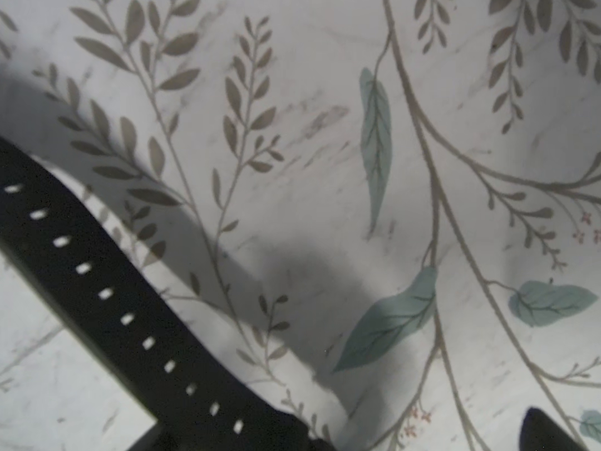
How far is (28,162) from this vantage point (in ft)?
0.316

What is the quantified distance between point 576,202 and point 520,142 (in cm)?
2.7

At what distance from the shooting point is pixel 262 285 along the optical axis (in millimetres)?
106

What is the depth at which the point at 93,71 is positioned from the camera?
0.094m

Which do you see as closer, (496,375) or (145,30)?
(145,30)

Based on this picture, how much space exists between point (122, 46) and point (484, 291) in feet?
0.379

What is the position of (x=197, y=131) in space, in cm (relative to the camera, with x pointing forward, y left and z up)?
(9.8, 2.5, 2.2)

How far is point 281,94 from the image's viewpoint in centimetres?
9.6

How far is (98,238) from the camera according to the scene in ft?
0.319

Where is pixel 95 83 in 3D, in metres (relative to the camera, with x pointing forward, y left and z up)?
(0.095, 0.047, 0.031)

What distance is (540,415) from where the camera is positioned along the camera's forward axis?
0.083 meters

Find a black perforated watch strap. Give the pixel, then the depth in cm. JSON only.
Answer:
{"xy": [94, 264], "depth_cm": 9.1}

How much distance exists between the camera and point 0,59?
9.3 centimetres

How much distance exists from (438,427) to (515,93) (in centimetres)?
10.0

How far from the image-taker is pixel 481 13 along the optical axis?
9.4 cm

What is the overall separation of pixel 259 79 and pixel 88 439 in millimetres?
102

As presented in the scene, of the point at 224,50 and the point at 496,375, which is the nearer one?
the point at 224,50
